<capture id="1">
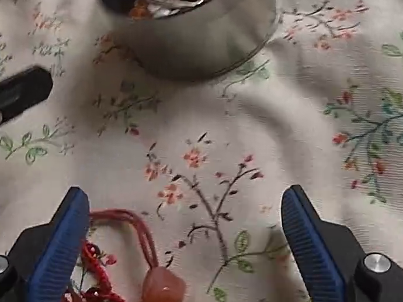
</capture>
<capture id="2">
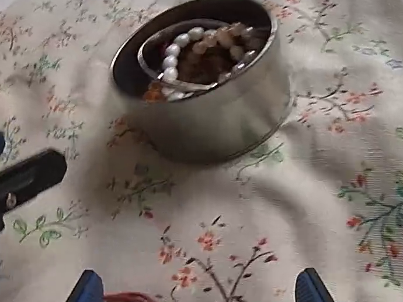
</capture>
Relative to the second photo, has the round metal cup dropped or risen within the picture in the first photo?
risen
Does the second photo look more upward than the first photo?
yes
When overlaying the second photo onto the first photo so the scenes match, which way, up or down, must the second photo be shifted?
up
